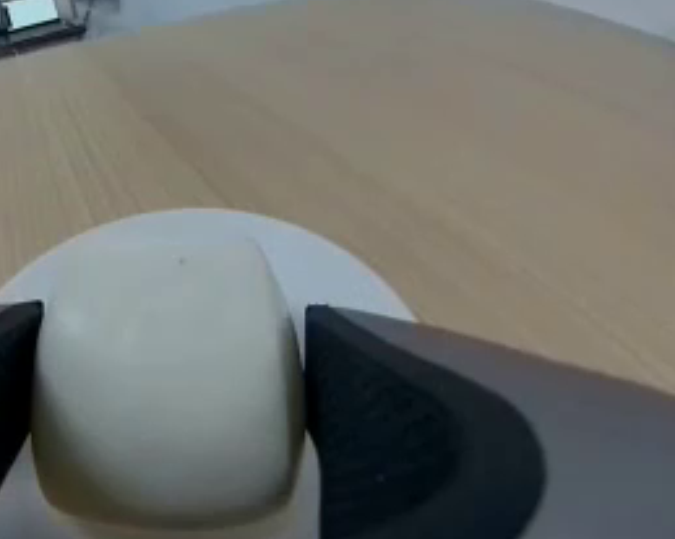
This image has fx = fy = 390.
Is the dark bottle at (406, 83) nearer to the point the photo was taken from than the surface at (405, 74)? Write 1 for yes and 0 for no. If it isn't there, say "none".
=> none
Can you see the light wooden table? Write 1 for yes and 0 for no.
=> 1
Range to the lit screen? If it isn't there, say "none".
=> About 1.100 m.
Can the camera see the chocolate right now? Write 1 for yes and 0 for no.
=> 0
